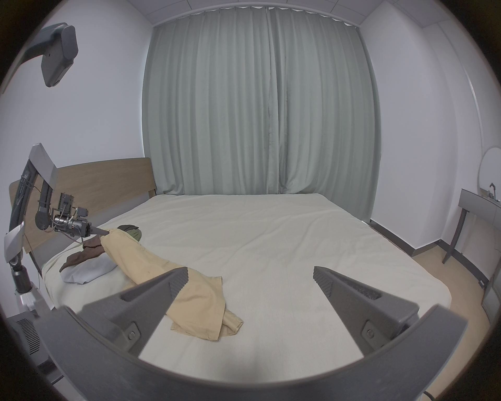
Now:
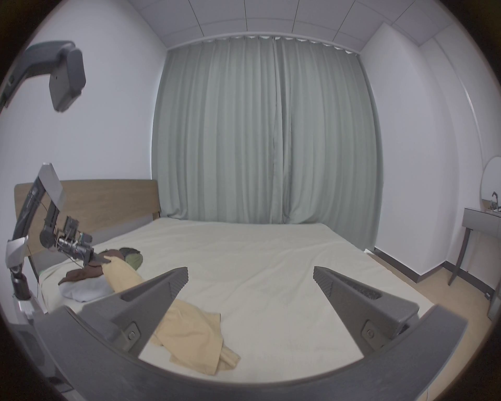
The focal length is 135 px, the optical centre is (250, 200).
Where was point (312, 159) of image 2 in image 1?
[309, 128]
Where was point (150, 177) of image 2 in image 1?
[143, 155]
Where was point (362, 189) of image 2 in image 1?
[359, 161]
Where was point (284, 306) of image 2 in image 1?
[283, 267]
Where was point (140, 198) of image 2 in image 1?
[135, 177]
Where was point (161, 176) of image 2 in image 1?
[154, 154]
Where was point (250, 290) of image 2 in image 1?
[249, 253]
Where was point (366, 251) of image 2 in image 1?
[362, 221]
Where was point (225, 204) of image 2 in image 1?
[220, 176]
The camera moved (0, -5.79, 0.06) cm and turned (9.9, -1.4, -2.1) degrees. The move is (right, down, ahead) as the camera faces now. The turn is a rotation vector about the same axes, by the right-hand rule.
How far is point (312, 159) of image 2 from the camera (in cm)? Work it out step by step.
In image 1: (309, 128)
Lens distortion: too large to triangulate
Depth ~ 131.2 cm
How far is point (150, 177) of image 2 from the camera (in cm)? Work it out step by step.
In image 1: (143, 155)
Lens distortion: too large to triangulate
Depth ~ 144.4 cm
